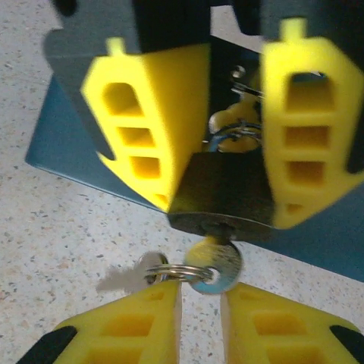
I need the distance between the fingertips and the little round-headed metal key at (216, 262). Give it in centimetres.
1.7 cm
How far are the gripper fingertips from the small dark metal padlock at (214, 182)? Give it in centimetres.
3.6 cm
